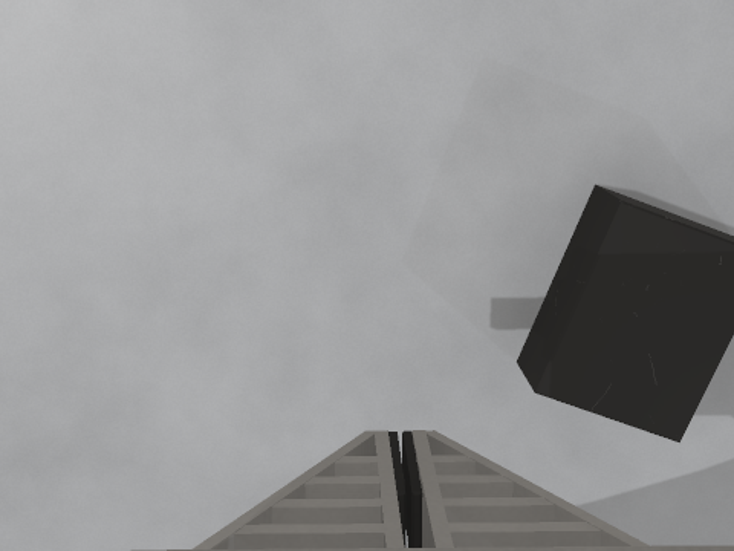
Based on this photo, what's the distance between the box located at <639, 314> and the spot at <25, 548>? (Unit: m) 0.248 m
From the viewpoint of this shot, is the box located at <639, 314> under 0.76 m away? yes
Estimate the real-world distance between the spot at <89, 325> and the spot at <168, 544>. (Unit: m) 0.094 m
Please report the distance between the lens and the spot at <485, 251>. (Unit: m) 0.353 m
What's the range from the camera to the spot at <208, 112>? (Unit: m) 0.334 m
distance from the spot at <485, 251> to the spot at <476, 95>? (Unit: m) 0.056 m
